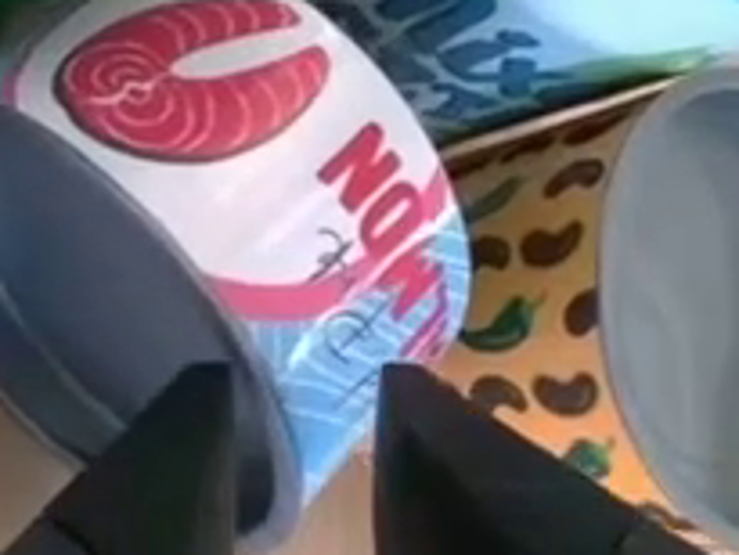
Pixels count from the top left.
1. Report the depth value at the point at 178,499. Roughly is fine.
3 inches
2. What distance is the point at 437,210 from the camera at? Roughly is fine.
5 inches
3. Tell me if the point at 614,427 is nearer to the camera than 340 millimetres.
yes
